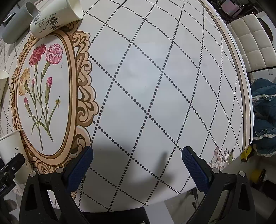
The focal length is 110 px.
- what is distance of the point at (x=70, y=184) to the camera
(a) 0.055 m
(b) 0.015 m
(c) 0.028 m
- a
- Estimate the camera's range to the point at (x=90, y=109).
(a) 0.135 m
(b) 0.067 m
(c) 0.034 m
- a
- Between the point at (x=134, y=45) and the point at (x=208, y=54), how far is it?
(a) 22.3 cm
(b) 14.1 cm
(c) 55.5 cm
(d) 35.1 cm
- b
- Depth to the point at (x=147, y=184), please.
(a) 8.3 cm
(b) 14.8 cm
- b
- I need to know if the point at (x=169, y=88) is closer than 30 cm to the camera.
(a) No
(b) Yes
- b
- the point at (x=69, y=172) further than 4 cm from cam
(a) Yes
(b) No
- a
